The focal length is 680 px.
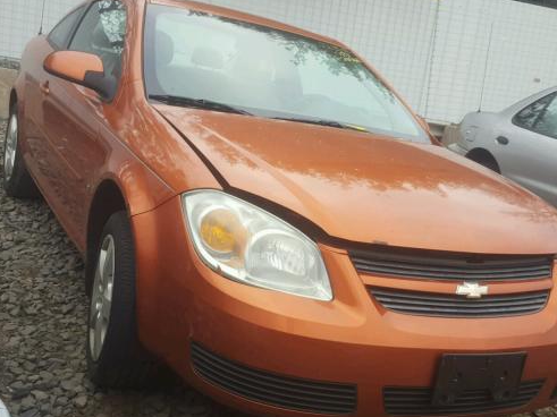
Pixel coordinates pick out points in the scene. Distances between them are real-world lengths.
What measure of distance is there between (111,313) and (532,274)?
55.5 inches

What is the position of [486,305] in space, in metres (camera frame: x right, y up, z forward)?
(0.65, -0.30, 2.09)

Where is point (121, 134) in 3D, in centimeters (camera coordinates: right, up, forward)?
(-59, 28, 261)

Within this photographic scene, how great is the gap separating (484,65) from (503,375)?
878 cm

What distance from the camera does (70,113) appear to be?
3244 mm

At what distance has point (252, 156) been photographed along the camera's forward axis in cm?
228

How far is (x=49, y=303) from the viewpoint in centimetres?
320

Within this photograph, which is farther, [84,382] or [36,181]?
[36,181]

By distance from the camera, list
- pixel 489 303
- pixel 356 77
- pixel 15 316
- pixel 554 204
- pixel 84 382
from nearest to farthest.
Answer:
pixel 489 303
pixel 84 382
pixel 15 316
pixel 356 77
pixel 554 204

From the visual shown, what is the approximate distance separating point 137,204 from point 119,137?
17.6 inches

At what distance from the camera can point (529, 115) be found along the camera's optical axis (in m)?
5.49

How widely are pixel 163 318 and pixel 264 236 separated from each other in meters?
0.42

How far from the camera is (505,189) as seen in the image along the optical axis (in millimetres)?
2654

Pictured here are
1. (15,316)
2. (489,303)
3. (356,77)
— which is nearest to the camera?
(489,303)

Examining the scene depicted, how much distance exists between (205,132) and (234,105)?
18.7 inches

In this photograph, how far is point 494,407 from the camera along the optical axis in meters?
2.11

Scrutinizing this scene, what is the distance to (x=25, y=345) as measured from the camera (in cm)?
282

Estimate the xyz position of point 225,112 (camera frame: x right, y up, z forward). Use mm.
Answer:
(-217, 390, 2779)

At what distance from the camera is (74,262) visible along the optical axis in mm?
3668

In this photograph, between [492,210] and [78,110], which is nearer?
[492,210]

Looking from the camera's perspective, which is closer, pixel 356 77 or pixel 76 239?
pixel 76 239

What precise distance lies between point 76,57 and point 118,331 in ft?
4.19

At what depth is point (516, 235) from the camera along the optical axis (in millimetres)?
2236
